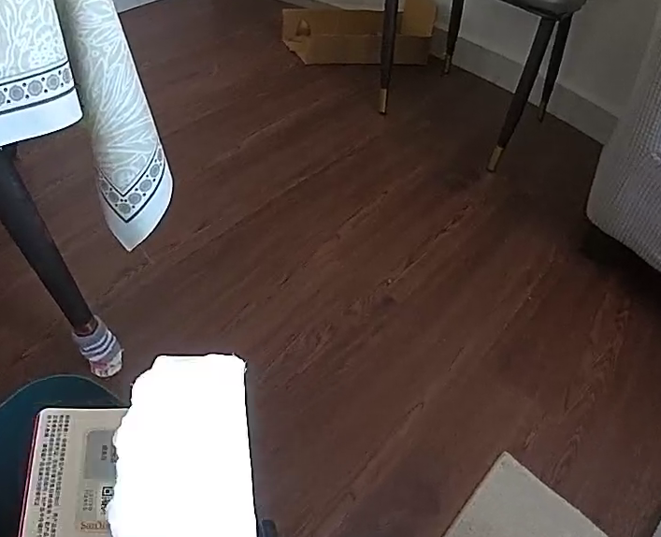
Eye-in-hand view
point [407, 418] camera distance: 76.5 cm
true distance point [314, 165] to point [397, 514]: 71.8 cm
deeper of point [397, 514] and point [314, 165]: Point [314, 165]
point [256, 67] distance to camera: 147.3 cm
